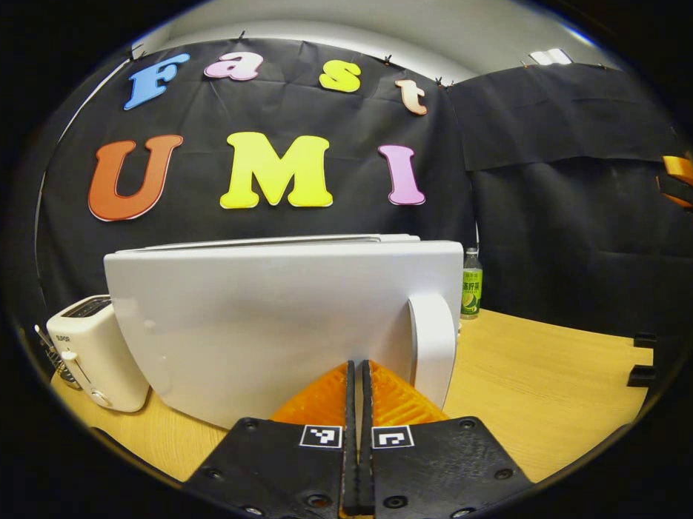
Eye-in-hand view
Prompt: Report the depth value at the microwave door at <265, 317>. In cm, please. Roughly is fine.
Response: Close to 13 centimetres.

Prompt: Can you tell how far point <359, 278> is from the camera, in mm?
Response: Estimated at 135 millimetres.

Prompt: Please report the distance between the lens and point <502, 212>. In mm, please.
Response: Point <502, 212> sits about 906 millimetres away.

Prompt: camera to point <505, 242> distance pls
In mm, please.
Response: I'd say 909 millimetres.

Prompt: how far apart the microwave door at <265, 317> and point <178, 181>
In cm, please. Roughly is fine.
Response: They're about 66 centimetres apart.

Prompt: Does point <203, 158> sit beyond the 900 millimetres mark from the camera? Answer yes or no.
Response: No

